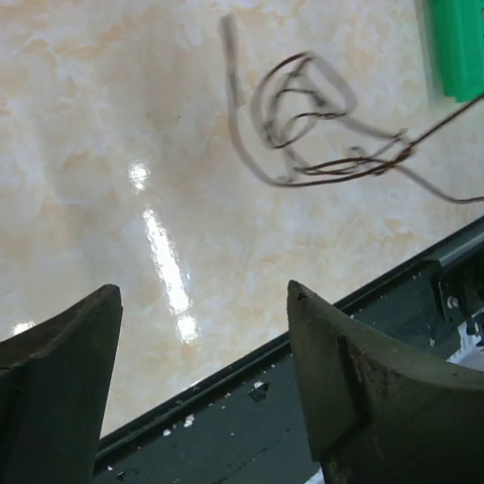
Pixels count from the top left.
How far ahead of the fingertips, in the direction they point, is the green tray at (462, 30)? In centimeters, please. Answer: 33.3 cm
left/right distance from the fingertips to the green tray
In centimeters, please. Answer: Right by 25.7 cm
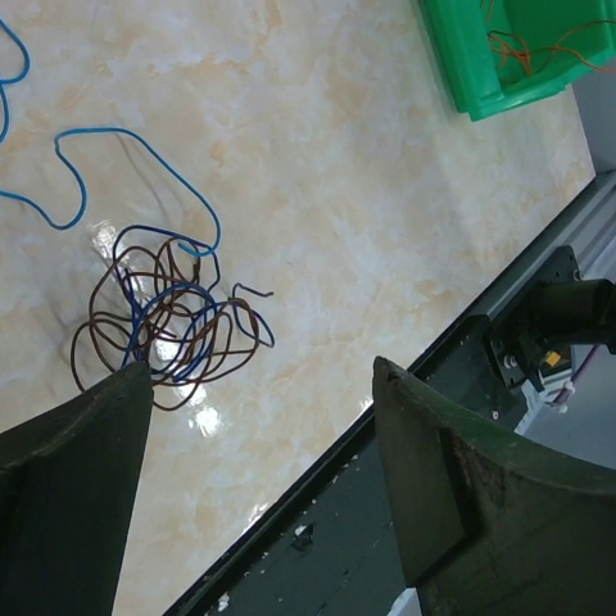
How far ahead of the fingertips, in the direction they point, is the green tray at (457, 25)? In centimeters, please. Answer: 35.2 cm
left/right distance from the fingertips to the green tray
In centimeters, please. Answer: Right by 15.7 cm
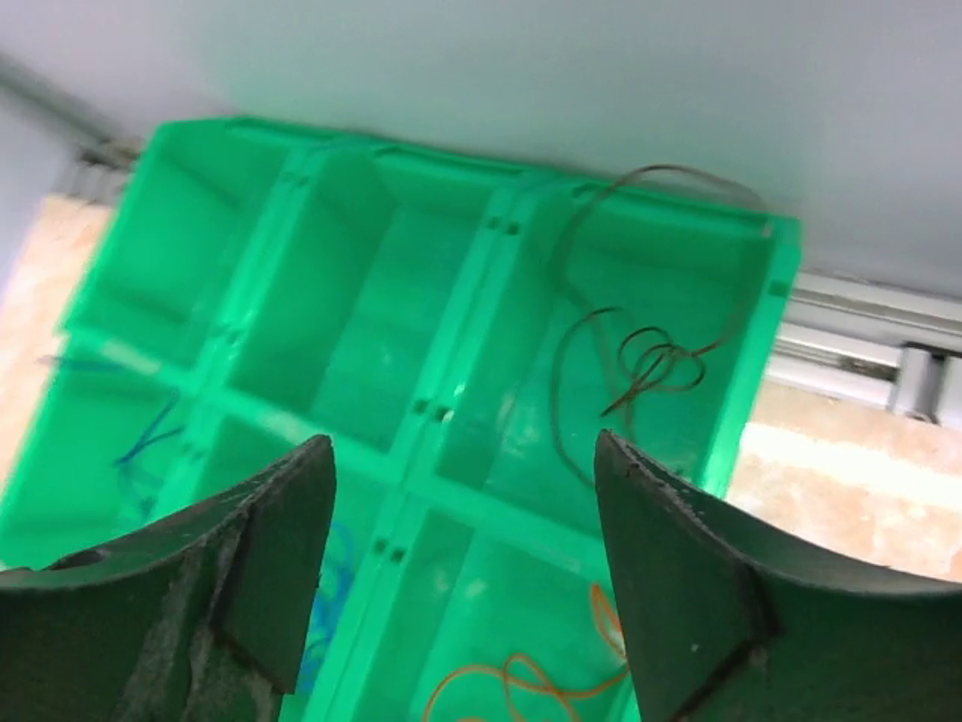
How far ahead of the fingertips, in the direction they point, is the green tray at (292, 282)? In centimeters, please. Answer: 15.6 cm
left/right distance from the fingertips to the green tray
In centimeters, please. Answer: Left by 9.6 cm
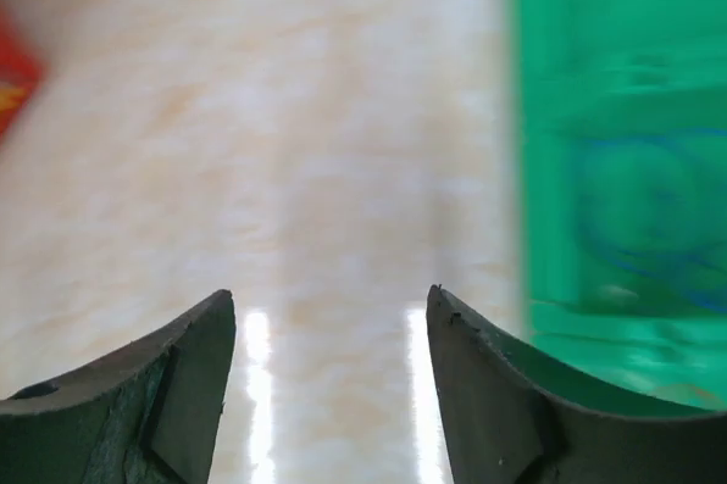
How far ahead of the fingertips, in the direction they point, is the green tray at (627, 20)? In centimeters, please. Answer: 20.5 cm
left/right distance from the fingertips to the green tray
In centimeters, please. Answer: Right by 17.8 cm
